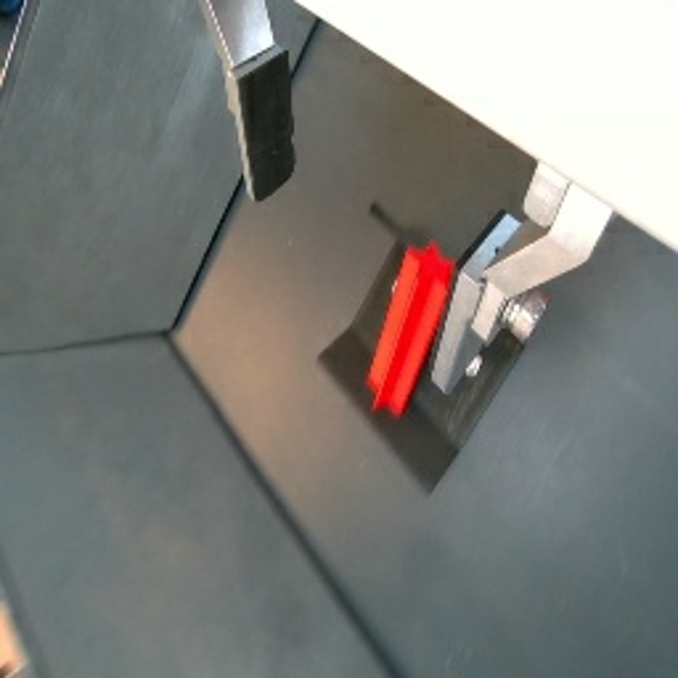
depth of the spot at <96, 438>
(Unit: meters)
0.41m
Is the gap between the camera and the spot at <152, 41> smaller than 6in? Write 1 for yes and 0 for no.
0
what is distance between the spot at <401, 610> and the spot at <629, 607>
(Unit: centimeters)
16cm
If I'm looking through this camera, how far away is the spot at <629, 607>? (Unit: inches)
11in
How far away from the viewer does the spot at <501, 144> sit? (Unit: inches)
13in
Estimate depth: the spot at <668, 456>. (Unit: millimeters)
268mm
